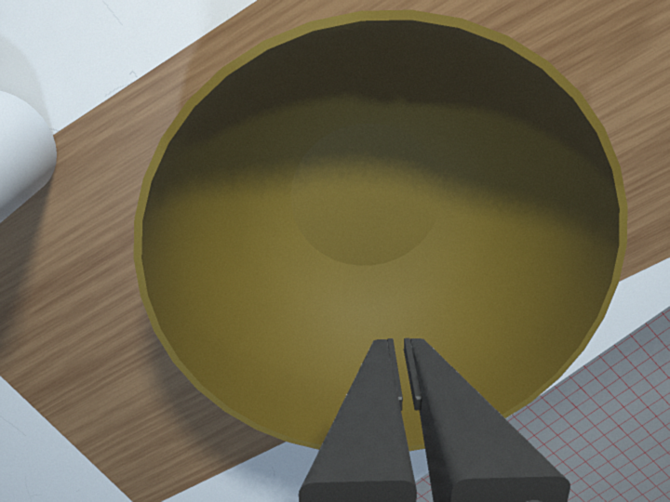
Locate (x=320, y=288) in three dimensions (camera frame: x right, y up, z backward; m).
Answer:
(-0.008, -0.020, -0.322)

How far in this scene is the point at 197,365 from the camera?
261 millimetres

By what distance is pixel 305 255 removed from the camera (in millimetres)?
317

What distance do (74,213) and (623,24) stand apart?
278 millimetres

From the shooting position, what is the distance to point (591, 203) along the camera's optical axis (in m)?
0.25

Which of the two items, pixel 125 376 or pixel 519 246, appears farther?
pixel 125 376

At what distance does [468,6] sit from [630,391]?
4.743 feet

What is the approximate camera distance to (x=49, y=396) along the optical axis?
0.36 metres

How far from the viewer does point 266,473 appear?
0.39m

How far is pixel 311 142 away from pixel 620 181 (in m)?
0.14

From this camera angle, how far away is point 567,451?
155.8 cm

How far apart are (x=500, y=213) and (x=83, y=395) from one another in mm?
259

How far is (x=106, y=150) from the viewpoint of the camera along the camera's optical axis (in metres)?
0.30

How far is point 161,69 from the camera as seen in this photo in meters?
0.28

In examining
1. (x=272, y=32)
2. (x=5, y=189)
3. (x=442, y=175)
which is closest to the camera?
(x=5, y=189)

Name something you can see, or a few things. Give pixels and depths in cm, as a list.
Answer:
- bowl (378, 218): 31.1 cm

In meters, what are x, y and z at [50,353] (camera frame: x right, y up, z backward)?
(-0.161, -0.058, -0.346)

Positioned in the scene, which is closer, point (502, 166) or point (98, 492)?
point (502, 166)
